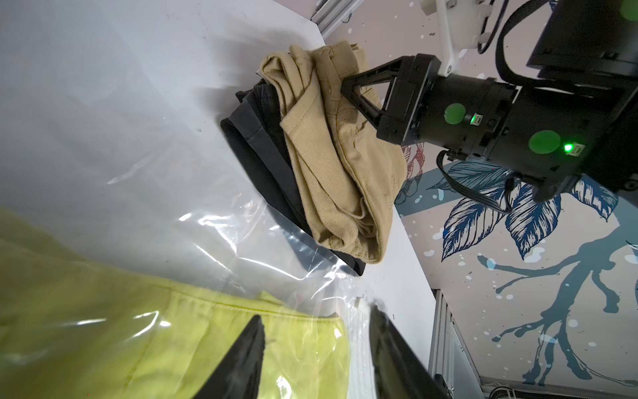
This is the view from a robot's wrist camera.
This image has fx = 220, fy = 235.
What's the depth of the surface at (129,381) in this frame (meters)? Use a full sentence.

The estimated depth of the surface at (129,381) from the camera is 0.10 meters.

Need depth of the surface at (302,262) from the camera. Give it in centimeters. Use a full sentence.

The camera is separated from the surface at (302,262) by 26 centimeters.

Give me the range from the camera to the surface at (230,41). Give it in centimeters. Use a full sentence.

The surface at (230,41) is at a depth of 29 centimeters.

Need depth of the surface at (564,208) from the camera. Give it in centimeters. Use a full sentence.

The depth of the surface at (564,208) is 44 centimeters.

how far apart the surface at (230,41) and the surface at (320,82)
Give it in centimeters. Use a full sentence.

The surface at (230,41) and the surface at (320,82) are 14 centimeters apart.

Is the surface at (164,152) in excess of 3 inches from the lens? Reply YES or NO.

YES.

